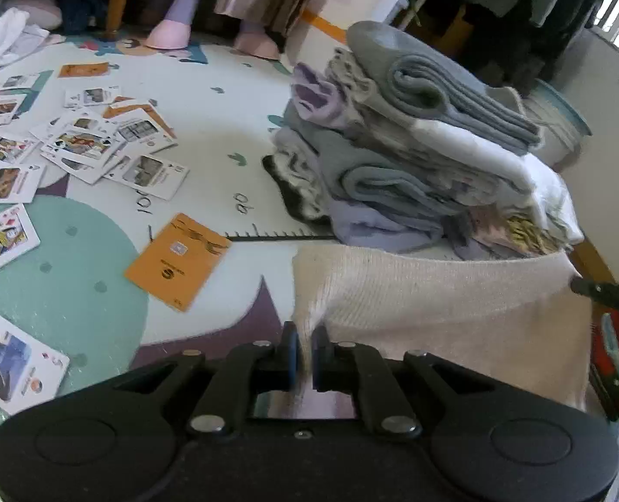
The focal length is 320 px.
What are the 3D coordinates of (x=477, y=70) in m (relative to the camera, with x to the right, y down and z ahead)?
(0.687, -0.738, 1.034)

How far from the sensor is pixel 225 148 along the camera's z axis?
1.202ft

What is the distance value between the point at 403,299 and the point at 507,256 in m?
0.376

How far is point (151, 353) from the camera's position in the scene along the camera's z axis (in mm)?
187

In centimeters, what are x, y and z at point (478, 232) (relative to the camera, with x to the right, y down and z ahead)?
(24.1, -2.7, 41.4)

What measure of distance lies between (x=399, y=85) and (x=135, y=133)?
288 millimetres

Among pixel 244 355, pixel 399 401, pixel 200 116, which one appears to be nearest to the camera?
pixel 399 401

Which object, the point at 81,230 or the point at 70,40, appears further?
the point at 70,40

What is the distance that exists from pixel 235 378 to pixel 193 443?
27mm

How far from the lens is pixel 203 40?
628mm

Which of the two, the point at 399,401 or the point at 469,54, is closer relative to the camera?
the point at 399,401

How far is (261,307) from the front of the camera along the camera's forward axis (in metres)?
0.251

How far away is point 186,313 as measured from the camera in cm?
21.8

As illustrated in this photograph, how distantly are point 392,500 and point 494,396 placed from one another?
0.126 feet

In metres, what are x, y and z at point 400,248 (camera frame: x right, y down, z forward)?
(0.107, -0.003, 0.369)

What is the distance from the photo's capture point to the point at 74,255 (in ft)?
0.657

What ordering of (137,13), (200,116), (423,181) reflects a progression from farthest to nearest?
1. (137,13)
2. (200,116)
3. (423,181)

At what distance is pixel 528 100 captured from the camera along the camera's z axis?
100.6cm

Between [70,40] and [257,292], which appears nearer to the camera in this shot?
[257,292]

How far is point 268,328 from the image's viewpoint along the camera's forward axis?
24.1 centimetres

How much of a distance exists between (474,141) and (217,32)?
0.740 m

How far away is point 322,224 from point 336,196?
54mm

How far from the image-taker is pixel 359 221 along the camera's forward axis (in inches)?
12.05
